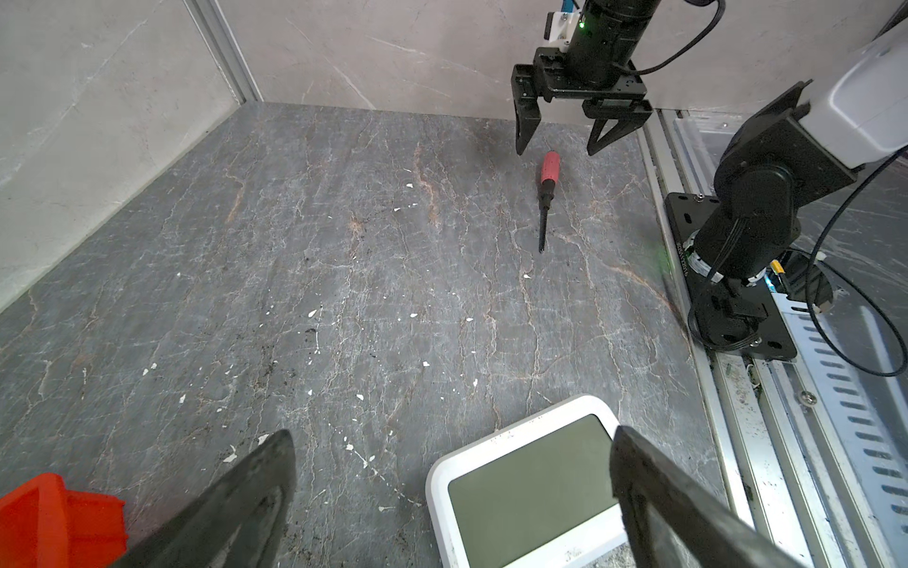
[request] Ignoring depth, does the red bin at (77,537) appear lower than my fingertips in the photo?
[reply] yes
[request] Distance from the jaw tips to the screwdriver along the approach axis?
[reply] approx. 0.379 m
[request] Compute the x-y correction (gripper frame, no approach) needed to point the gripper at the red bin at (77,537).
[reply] 0.236 m to the left; 0.143 m down
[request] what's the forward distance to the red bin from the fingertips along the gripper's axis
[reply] approx. 0.050 m
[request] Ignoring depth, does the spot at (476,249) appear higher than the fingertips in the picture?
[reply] yes
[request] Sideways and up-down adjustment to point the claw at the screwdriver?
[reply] 0.140 m to the right; 0.017 m up
